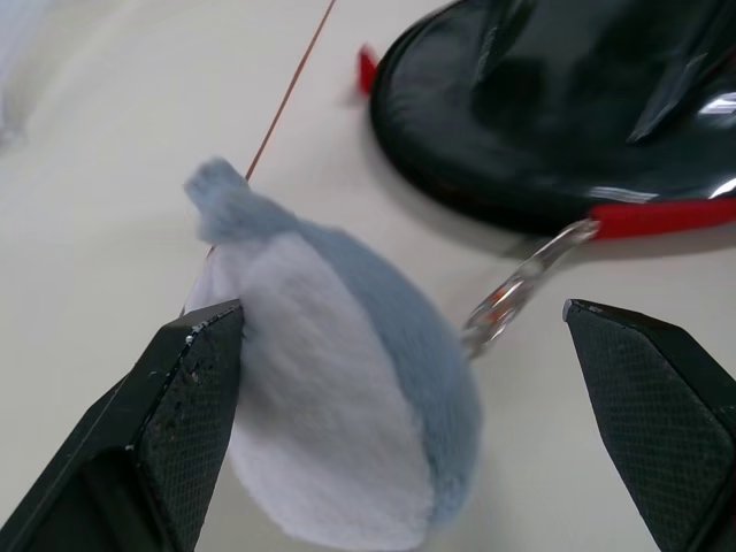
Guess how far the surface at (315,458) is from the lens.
approx. 9.1cm
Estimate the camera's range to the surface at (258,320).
approx. 9.4cm
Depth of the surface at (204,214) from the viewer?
approx. 11.3cm
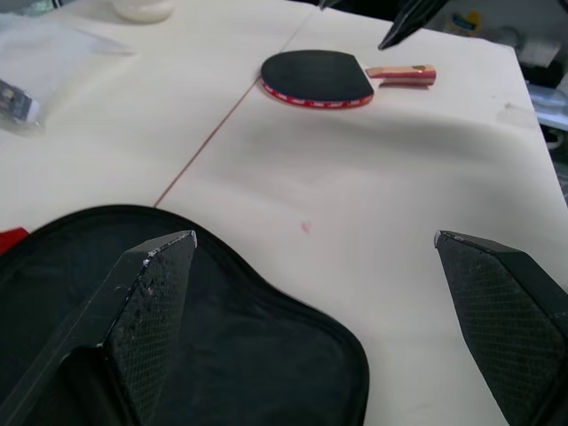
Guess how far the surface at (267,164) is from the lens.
approx. 36.0cm
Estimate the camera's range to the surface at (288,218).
approx. 31.3cm
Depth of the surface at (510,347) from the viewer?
approx. 6.9cm
